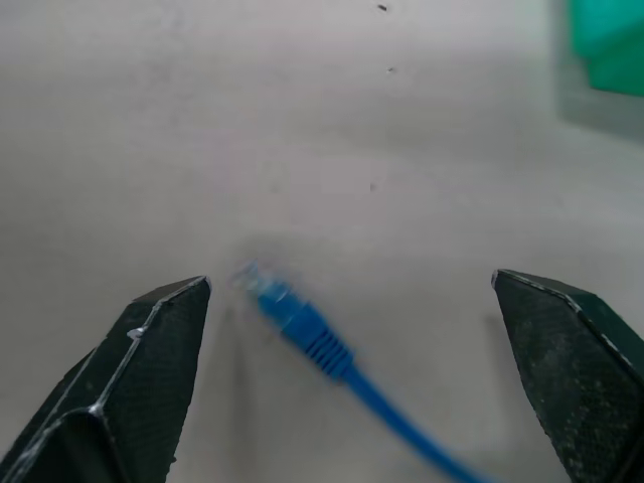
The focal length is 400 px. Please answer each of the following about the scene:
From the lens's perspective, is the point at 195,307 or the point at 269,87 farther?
the point at 269,87

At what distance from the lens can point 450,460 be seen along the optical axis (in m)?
0.098

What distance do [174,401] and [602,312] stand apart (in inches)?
3.12

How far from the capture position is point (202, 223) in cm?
11.9

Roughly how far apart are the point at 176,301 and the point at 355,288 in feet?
0.167

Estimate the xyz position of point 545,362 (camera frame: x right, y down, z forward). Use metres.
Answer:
(0.045, 0.024, 0.078)

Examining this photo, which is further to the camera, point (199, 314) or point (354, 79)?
point (354, 79)

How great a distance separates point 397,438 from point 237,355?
4.6 cm

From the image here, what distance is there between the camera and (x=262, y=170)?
127 mm

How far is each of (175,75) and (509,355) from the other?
139 millimetres

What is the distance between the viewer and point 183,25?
145 millimetres

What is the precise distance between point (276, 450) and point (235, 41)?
135mm

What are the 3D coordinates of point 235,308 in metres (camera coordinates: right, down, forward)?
(-0.023, 0.018, 0.110)

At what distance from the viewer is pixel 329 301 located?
0.111m

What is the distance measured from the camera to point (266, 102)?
0.448 ft

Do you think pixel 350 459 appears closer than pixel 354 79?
Yes

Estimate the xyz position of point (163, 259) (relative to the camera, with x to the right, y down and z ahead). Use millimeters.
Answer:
(-44, 5, 113)

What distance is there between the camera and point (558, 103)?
0.143m

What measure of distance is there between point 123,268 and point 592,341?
11.0 centimetres

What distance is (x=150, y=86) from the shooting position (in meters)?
0.137

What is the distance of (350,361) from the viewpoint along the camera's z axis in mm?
105
